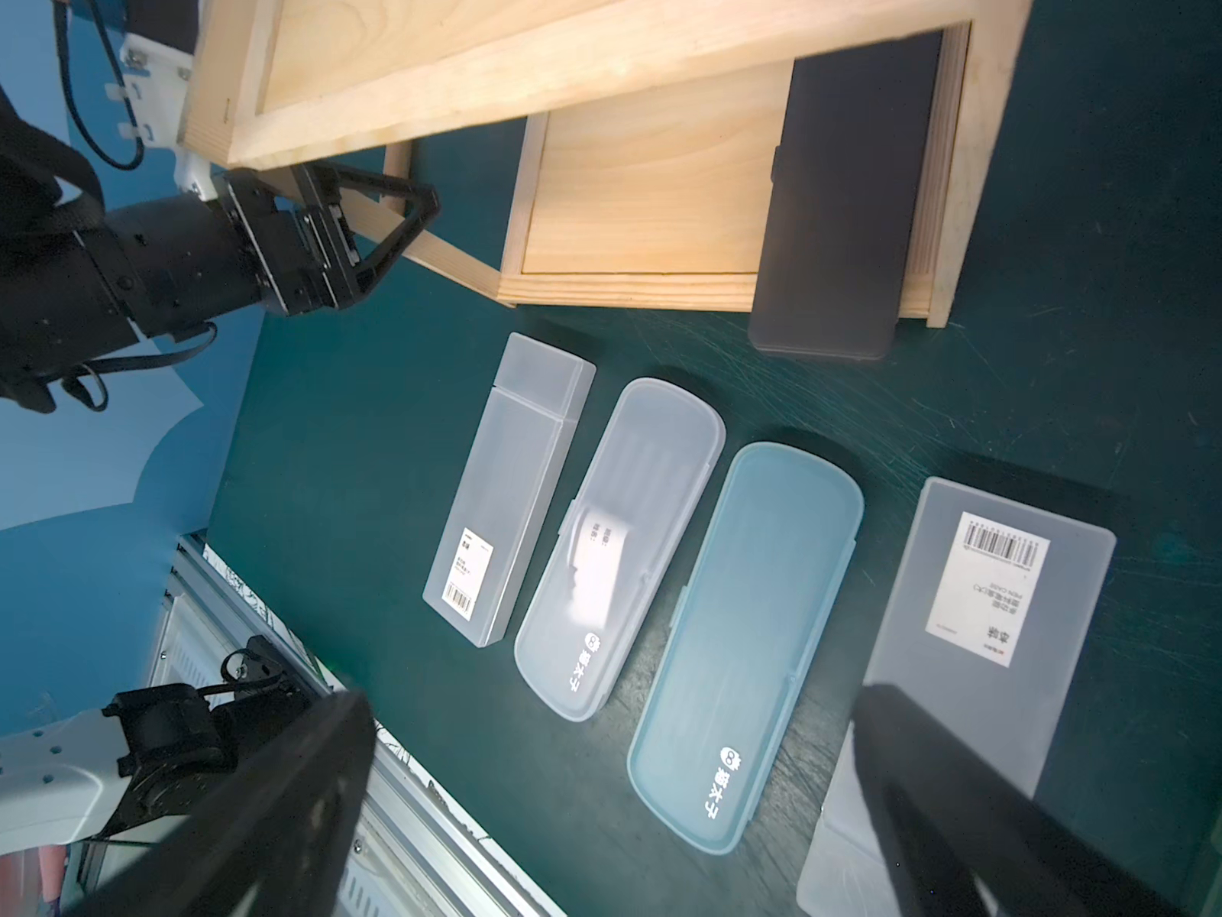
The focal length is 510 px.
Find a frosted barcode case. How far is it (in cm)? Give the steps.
Pixel: (541, 383)
Edges: (457, 629), (554, 347)
Apparent size = sqrt((554 - 457)^2 + (629 - 347)^2) = 298 px
Real size: about 21.4 cm
Depth = focal length * real size / apparent size = 510 * 21.4 / 298 = 36.6 cm
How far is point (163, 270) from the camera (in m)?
0.238
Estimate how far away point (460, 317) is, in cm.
46.1
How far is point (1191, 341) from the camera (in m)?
0.228
